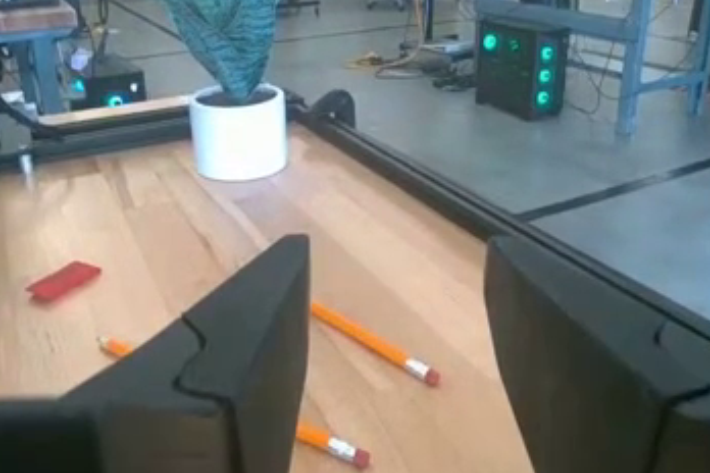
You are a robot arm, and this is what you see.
Query: What does the arm have to do, in the gripper's frame, to bring its fingertips to the orange pencil located at (325, 314)?
Result: That's 2.4 centimeters left, 18.8 centimeters down and 27.7 centimeters forward.
